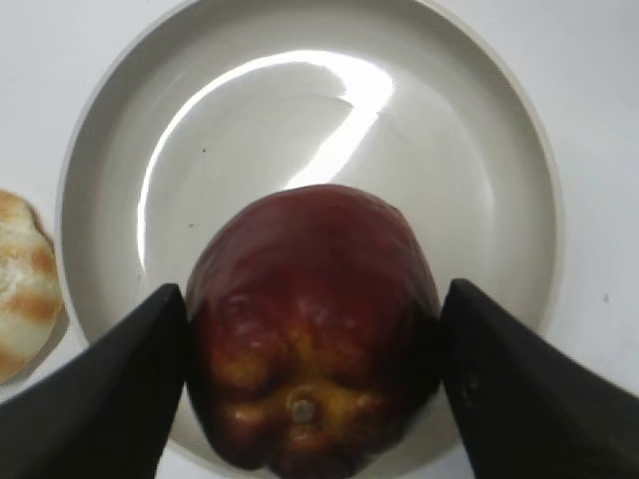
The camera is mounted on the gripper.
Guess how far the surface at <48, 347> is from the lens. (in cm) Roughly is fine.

25

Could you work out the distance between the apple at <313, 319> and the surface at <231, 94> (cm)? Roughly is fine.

16

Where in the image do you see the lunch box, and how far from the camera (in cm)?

lunch box not found

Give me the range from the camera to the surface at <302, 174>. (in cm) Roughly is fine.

22

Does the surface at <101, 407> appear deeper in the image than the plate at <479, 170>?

no

